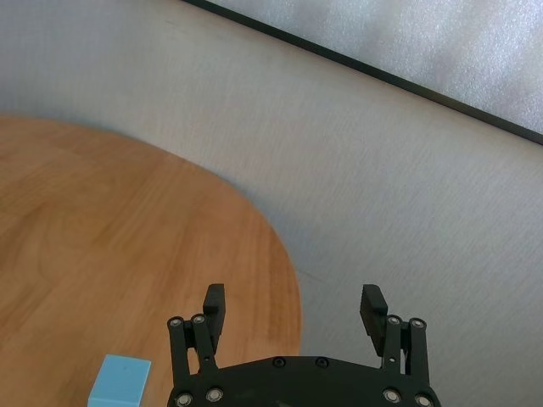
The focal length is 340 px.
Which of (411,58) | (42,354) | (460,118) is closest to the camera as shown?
(42,354)

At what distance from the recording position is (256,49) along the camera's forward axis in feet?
1.61

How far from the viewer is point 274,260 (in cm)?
42.8

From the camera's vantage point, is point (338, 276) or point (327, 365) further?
point (338, 276)

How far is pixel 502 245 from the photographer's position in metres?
0.51

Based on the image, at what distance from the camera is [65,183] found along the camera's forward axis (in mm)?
420

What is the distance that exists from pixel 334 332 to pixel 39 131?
0.62 meters

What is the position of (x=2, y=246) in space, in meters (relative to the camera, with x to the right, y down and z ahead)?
(-0.249, 0.038, 0.307)

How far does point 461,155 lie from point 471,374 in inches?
16.73

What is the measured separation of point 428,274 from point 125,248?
1.556 feet

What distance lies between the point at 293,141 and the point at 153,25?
0.28 meters

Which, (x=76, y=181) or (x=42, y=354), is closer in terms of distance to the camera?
(x=42, y=354)

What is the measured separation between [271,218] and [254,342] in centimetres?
30.7

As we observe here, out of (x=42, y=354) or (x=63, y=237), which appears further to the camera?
(x=63, y=237)

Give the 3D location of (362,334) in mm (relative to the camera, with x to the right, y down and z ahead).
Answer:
(177, 250, 645)

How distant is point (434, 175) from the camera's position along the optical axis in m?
0.50

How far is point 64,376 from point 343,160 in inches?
17.07

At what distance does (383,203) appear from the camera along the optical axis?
1.753 feet

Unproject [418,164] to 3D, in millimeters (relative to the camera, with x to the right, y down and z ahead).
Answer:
(219, -60, 497)

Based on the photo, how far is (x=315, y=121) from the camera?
1.680ft

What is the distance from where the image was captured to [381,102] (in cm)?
47.6

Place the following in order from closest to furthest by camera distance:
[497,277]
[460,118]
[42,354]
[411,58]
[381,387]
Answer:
[381,387] < [42,354] < [411,58] < [460,118] < [497,277]

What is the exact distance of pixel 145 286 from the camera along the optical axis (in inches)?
12.76
